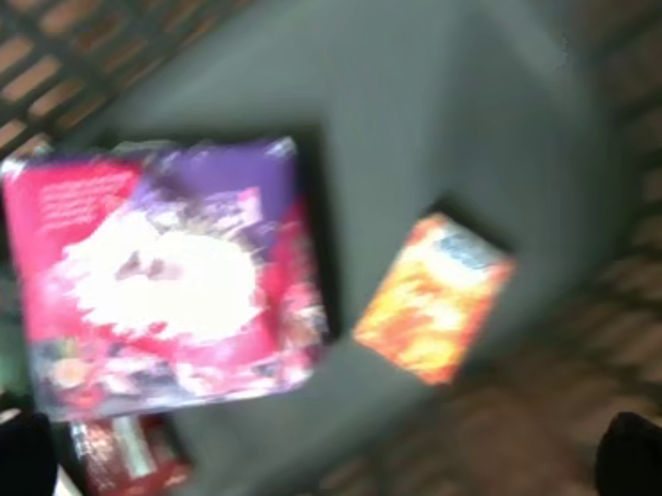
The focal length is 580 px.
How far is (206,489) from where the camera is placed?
32.1 centimetres

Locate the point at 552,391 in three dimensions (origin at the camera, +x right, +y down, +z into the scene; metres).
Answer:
(0.094, 0.061, 0.248)

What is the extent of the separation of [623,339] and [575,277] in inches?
2.65

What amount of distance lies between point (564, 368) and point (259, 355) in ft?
0.443

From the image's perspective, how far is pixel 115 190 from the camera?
0.254 metres

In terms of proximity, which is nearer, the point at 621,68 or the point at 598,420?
the point at 598,420

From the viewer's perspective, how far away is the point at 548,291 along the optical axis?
31.0 centimetres

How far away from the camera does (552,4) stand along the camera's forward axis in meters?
0.298

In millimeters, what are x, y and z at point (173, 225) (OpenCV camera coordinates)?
(-69, -10, 254)

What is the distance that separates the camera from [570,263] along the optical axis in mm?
310

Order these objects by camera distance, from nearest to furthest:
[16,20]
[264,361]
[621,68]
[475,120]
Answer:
1. [16,20]
2. [264,361]
3. [621,68]
4. [475,120]

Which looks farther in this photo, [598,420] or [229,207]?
[229,207]

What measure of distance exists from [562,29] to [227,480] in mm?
303

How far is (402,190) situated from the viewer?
314mm

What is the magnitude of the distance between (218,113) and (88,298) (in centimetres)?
12.4

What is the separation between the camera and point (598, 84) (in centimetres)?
30.4

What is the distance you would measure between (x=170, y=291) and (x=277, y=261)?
4.9 cm

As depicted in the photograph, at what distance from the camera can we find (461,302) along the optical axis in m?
0.292

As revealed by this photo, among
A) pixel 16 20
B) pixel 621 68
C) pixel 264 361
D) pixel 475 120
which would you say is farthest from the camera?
pixel 475 120

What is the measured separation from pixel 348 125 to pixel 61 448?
0.235m

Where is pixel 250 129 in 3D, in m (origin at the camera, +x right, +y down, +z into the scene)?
(-0.044, -0.065, 0.317)

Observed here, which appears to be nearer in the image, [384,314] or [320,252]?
[384,314]

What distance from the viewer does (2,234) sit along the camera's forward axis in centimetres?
31.2
